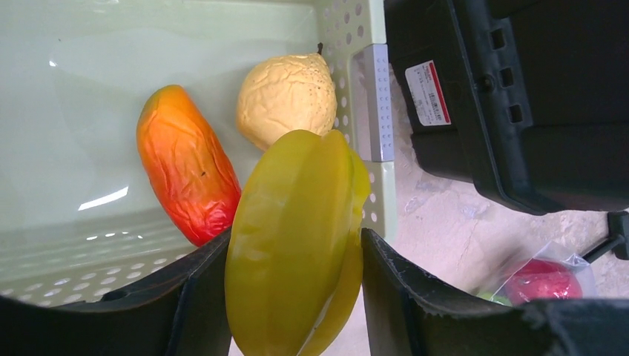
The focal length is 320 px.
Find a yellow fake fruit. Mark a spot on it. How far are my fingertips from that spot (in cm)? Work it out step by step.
Where the fingertips would meet: pixel (302, 232), depth ≈ 14.8 cm
Yellow fake fruit: pixel (287, 96), depth ≈ 20.6 cm
Forward = object depth - fingertip depth = 20.6 - 14.8 = 5.8 cm
Right of the fingertips ≈ -1.3 cm
Down from the fingertips ≈ -7.7 cm
Total distance = √(forward² + right² + down²) = √(5.8² + (-1.3)² + (-7.7)²) = 9.7 cm
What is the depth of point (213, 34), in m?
0.25
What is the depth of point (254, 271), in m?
0.11
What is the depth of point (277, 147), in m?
0.13
